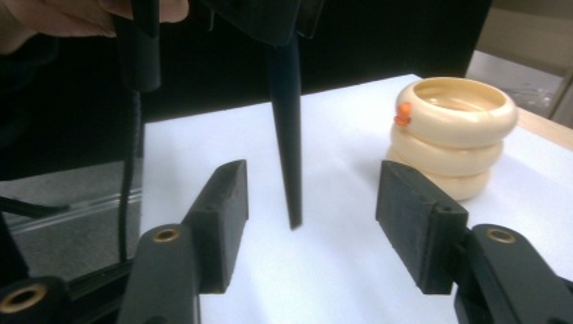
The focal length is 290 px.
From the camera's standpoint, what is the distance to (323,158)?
1.185ft

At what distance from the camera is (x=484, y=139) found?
0.244m

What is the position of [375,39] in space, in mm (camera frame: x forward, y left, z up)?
(1042, -316, 436)

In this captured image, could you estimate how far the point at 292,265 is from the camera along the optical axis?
246mm

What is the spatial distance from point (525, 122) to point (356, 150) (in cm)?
30.0

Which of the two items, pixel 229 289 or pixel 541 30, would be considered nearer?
pixel 229 289

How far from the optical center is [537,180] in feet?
1.035

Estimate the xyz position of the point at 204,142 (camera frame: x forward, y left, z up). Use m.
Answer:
(0.400, 0.110, 0.027)

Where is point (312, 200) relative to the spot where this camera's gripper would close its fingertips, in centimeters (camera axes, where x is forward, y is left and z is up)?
(19.3, -1.9, -3.3)

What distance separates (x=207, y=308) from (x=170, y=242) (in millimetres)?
183

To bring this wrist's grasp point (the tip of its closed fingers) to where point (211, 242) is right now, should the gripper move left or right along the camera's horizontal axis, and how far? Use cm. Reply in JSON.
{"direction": "left", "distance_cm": 2.7}

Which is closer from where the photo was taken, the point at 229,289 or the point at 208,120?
the point at 229,289

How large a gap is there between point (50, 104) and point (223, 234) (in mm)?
1287

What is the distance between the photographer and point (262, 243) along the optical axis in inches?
10.42

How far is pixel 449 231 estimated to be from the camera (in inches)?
2.81

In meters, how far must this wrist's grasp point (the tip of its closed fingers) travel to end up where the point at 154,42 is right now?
0.141

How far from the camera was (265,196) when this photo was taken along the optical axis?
0.312 meters

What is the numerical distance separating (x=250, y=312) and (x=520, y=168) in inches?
13.12

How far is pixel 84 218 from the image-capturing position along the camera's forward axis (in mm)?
1184

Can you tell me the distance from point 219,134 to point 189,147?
0.047m

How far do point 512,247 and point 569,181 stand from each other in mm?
357

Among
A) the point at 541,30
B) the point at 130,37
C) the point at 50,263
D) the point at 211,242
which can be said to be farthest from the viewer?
the point at 541,30

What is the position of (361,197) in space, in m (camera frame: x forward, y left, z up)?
(0.306, -0.078, -0.037)

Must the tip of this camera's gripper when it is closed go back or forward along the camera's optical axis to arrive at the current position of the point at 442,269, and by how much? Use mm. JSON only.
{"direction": "back", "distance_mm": 38}

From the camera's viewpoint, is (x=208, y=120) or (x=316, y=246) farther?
(x=208, y=120)

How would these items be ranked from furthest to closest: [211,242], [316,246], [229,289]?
[316,246]
[229,289]
[211,242]

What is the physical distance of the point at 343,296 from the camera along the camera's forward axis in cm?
22.3
